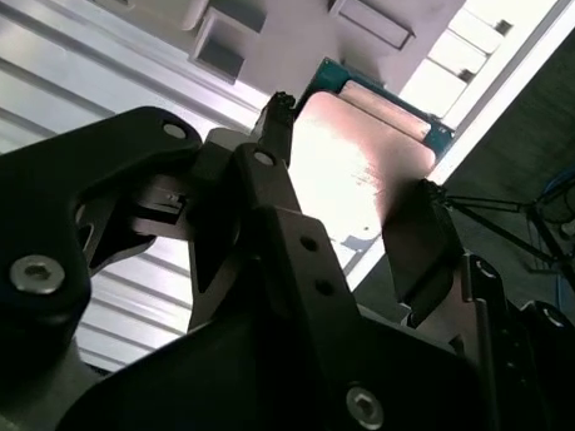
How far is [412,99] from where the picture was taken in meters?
0.360

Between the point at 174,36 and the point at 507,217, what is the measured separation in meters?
1.212

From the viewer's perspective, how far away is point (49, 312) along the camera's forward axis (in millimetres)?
62

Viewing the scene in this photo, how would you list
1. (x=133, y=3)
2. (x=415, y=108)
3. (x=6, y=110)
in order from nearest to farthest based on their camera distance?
(x=415, y=108) → (x=133, y=3) → (x=6, y=110)

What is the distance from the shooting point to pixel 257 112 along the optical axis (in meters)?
0.375

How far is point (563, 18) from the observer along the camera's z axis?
31.9cm

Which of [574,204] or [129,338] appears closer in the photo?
[129,338]

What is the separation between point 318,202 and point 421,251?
3.5 cm

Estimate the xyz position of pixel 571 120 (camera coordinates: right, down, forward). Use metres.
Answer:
(0.730, -0.242, 1.225)

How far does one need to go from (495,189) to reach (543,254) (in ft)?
1.028

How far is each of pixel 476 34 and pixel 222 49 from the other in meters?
0.174

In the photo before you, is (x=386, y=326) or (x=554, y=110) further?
(x=554, y=110)

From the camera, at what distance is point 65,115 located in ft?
1.259

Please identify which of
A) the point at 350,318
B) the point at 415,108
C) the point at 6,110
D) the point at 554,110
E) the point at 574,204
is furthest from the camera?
the point at 574,204

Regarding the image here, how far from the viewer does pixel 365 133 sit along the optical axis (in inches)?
5.40

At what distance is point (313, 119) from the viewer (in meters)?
0.135

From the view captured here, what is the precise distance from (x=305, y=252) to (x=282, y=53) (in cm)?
28.2

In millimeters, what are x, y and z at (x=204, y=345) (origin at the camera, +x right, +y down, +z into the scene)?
(-12, 18, 71)

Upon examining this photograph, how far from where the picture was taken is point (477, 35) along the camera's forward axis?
0.330 m

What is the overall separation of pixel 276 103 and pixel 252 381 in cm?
8.8

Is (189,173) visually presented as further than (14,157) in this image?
Yes

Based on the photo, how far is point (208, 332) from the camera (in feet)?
0.241

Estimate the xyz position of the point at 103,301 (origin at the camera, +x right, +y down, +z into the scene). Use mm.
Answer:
(-180, 84, 500)
